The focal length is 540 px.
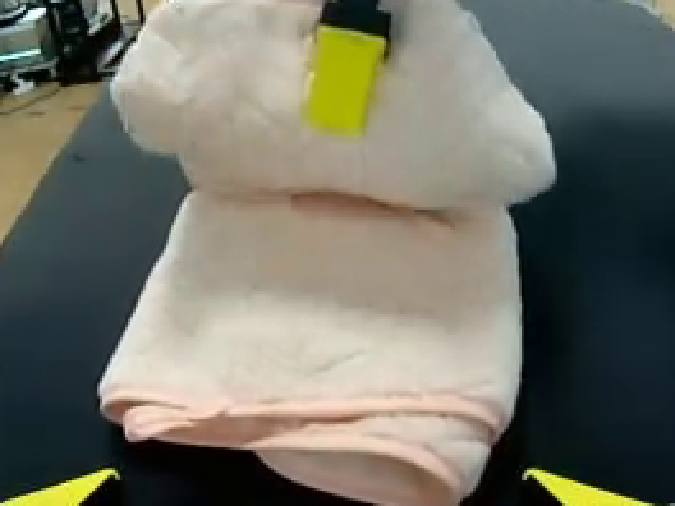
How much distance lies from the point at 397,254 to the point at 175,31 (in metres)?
0.144

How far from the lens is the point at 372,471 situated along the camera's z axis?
185 millimetres

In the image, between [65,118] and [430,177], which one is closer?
[430,177]

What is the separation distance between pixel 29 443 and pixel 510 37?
549 millimetres

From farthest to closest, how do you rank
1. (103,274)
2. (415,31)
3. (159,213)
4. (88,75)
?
(88,75), (159,213), (103,274), (415,31)

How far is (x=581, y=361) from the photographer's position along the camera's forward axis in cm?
24.3

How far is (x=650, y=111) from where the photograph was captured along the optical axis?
424 mm

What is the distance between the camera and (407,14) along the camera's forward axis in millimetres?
216

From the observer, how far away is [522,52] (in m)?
0.493

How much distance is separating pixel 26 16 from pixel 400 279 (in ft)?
7.737

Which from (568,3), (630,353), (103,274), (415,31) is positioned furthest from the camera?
(568,3)

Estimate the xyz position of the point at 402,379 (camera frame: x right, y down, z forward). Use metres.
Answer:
(0.025, 0.048, 0.201)

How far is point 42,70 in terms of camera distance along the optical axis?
199.2 centimetres

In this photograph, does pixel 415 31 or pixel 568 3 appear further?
pixel 568 3

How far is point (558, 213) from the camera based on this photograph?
0.320 meters

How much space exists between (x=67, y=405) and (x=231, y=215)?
0.121m

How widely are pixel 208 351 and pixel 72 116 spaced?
193.7 centimetres

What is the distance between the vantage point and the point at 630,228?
0.311 m

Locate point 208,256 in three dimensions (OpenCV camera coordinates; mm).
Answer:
(-59, 2, 246)

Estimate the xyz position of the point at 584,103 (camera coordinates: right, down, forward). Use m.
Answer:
(0.214, -0.130, 0.423)

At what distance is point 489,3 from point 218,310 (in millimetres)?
550

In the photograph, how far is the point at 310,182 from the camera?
0.808 feet

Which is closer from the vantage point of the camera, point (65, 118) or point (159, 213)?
point (159, 213)
